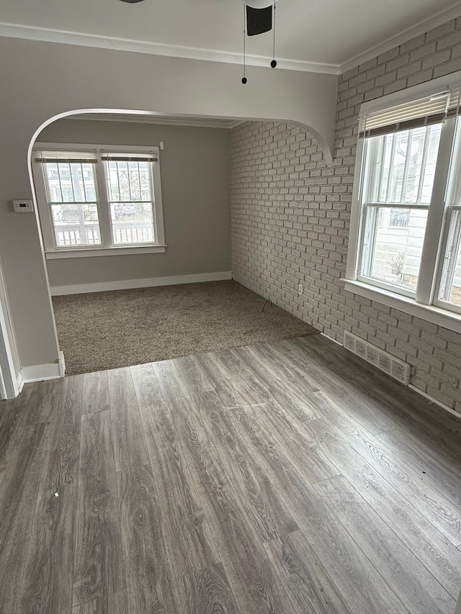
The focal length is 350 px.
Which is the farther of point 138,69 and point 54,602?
point 138,69

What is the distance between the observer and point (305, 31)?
2.39 metres

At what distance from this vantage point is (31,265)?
268 cm

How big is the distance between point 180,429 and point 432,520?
4.79ft

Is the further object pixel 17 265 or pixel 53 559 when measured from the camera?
pixel 17 265

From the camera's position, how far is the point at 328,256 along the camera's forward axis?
356cm

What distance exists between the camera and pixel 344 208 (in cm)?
325

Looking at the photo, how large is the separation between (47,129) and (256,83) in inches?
134

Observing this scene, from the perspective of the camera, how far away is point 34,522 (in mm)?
1649

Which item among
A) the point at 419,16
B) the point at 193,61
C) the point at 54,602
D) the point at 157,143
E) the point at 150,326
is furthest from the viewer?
the point at 157,143

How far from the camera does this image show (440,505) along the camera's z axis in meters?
1.72

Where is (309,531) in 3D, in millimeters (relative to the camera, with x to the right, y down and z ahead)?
(360, 1026, 1583)

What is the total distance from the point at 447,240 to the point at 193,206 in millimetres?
4220

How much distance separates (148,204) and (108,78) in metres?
3.09

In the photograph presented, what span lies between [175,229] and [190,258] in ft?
1.78

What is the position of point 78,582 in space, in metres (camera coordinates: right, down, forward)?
(-0.60, 1.10, 1.38)

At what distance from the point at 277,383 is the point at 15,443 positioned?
1882 mm

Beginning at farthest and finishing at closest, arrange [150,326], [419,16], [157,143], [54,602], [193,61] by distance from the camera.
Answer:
[157,143] > [150,326] > [193,61] > [419,16] > [54,602]

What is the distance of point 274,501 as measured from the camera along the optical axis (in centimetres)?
175

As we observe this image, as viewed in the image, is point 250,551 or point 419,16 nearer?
point 250,551

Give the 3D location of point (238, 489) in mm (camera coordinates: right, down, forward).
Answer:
(40, 961, 1821)

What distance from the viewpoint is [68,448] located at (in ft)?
6.99

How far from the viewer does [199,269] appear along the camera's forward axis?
6156 mm
